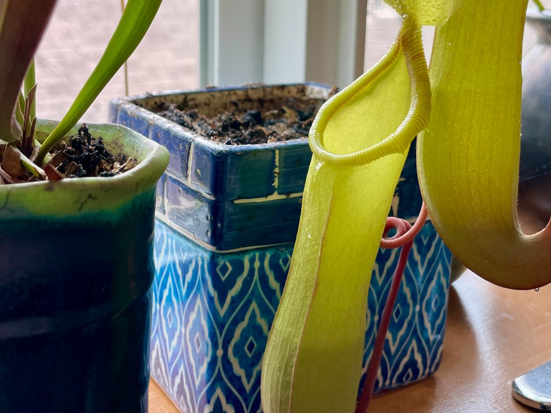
[INFO] Distance (the red tendril @ (386, 315), the square ceramic planter @ (253, 262)): 0.050 m
